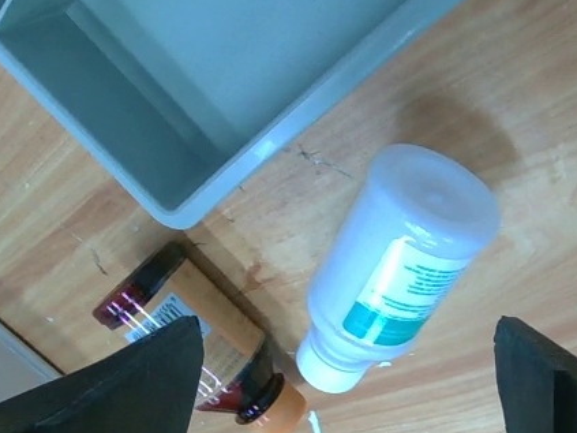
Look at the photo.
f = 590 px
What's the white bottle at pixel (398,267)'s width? 0.041 m
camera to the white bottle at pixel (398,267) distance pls 0.181 m
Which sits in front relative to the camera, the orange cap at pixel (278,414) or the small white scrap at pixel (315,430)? the orange cap
